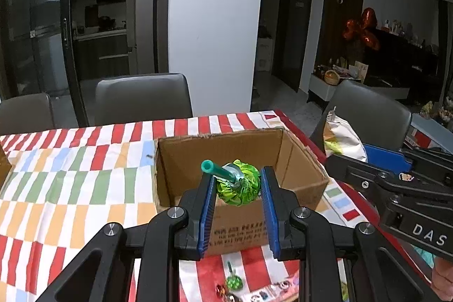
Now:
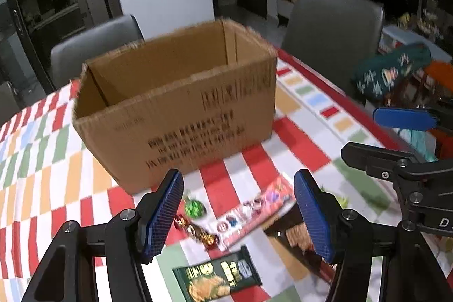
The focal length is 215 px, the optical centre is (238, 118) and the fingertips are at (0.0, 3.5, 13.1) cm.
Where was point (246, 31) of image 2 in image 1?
[304, 148]
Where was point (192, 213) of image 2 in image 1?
[234, 286]
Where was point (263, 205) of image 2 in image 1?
[290, 286]
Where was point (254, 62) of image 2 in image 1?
[312, 186]
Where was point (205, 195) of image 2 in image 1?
[243, 272]
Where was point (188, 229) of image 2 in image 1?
[228, 298]
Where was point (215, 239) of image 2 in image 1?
out of view
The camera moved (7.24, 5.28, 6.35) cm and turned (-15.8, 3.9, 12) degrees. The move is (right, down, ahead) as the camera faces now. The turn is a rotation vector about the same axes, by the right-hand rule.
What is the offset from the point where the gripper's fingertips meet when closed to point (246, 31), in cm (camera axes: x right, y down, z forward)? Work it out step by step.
Match in image 1: (304, 148)
Lens distortion: too large to triangulate
Depth by eye ~ 27.3 cm
Right of the camera ~ 1.1 cm
Down from the camera ~ -11.6 cm
From the fingertips = (right, down, depth) - fingertips = (1.1, -11.6, 27.3) - (0.0, 3.5, 13.1) = (1.1, -15.1, 14.2) cm
Between the fingers? no
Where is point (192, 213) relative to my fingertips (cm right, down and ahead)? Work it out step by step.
Match in image 1: (234, 286)
Lens distortion: too large to triangulate
Depth by eye ~ 23.3 cm
Right of the camera ~ -5.3 cm
Down from the camera ~ 11.2 cm
From the fingertips = (right, down, depth) - fingertips = (-5.3, 11.2, 23.3) - (0.0, 3.5, 13.1) = (-5.3, 7.7, 10.2) cm
Between the fingers? no
